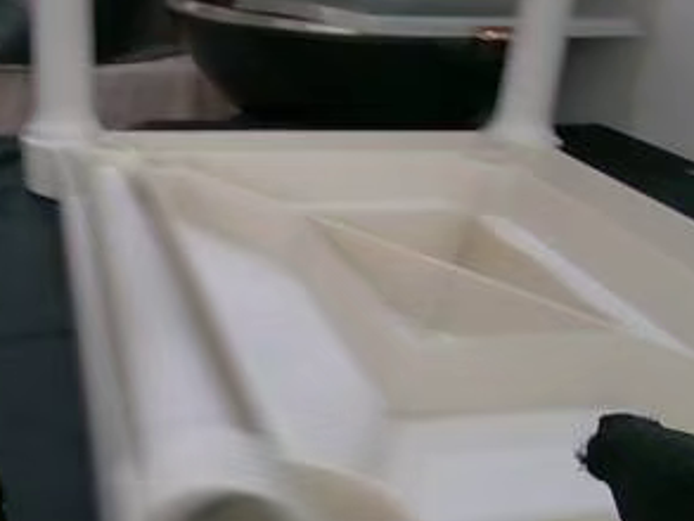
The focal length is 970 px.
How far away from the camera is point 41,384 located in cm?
38.3

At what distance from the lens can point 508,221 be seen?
1.883ft

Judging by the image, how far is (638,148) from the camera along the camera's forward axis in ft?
2.805

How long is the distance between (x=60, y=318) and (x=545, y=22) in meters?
0.386

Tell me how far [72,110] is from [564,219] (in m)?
0.314

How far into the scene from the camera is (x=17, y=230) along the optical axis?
545 mm

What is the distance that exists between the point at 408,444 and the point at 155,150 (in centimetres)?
28.6

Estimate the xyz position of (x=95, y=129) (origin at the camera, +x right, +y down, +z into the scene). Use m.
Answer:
(-0.164, -0.086, 0.633)

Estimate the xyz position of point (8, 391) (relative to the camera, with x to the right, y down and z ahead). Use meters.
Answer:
(-0.136, 0.053, 0.377)

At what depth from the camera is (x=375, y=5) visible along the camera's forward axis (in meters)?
0.794

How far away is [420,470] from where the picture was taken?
33.5cm

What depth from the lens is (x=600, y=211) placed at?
512 millimetres

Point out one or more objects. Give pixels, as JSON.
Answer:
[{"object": "loose leg", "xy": [157, 370]}, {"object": "dark bowl", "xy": [361, 74]}]

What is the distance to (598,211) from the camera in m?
0.512
